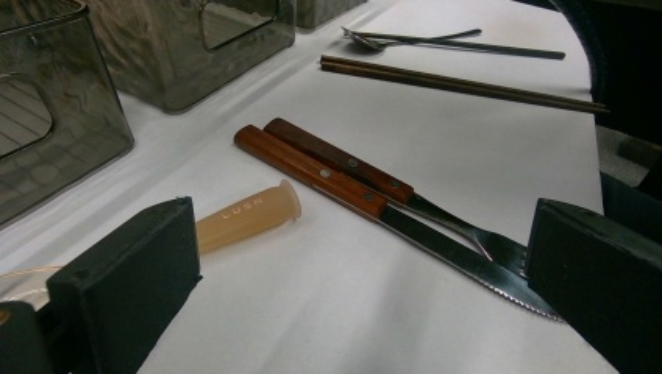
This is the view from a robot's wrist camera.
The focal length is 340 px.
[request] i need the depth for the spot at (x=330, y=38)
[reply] Roughly 33.3 cm
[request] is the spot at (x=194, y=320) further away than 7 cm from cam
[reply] Yes
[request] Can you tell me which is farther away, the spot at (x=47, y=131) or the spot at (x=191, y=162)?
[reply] The spot at (x=191, y=162)
